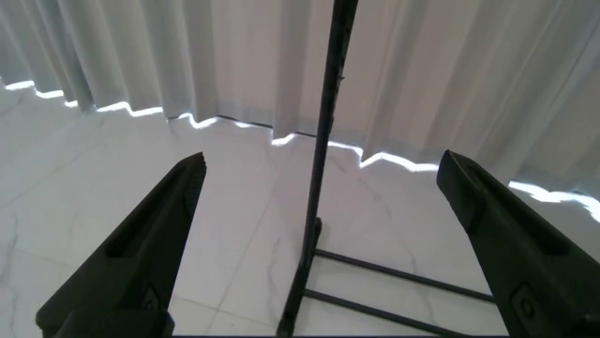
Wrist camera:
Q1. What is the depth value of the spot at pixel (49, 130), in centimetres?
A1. It's roughly 134.1 cm from the lens.

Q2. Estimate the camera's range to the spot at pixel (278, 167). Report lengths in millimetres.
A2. Approximately 1275 mm.

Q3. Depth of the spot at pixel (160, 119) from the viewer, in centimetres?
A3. The camera is 146.9 cm from the spot at pixel (160, 119).

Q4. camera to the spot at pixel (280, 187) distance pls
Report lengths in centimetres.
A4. Its depth is about 118.6 cm.

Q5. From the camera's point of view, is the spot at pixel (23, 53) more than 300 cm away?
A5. No.

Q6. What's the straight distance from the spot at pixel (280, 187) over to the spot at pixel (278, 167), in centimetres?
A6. The distance is about 11.8 cm.

